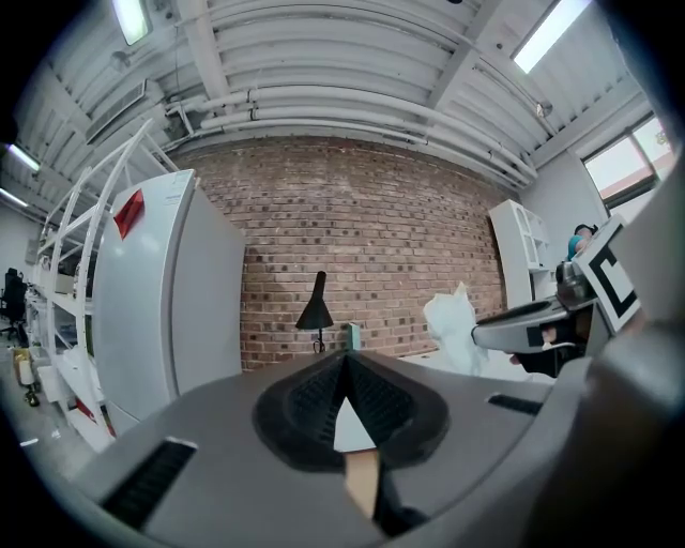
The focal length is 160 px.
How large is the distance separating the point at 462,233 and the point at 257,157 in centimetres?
183.9

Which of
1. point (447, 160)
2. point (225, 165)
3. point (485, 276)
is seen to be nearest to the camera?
point (225, 165)

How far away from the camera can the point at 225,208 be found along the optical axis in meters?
0.937

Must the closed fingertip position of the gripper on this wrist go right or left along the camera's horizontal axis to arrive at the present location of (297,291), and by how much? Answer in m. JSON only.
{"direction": "left", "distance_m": 0.285}

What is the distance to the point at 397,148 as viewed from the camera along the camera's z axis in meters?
1.287

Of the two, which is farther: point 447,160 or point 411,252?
point 447,160

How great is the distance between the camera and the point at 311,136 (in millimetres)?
1161

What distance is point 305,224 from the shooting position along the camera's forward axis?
3.295 feet

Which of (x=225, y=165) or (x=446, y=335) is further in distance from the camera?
(x=225, y=165)

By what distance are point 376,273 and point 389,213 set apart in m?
0.466

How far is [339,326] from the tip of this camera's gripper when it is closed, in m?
0.855

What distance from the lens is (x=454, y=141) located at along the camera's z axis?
3.677ft

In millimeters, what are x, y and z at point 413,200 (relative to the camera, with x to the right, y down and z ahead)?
(559, -581, 1181)

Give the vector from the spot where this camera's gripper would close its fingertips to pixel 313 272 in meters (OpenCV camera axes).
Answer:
(-0.195, -0.055, 0.847)

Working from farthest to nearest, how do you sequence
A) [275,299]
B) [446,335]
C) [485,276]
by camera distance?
[485,276]
[275,299]
[446,335]

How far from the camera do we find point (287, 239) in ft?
3.176

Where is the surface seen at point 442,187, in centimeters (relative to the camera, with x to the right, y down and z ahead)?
(92.1, -79.7, 127.6)

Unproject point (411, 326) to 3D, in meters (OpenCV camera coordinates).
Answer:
(0.442, 0.358, 0.987)

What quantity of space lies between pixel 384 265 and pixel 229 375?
1.067 meters

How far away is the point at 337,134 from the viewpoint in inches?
46.68

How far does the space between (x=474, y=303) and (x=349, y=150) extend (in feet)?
5.431

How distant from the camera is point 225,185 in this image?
96.4 centimetres

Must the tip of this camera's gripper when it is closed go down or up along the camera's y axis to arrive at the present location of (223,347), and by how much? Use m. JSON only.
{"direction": "down", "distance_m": 0.283}

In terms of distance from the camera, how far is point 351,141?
121.1 centimetres

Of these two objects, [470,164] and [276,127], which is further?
[470,164]

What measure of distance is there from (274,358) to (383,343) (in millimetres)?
660

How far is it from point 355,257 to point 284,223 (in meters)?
0.514
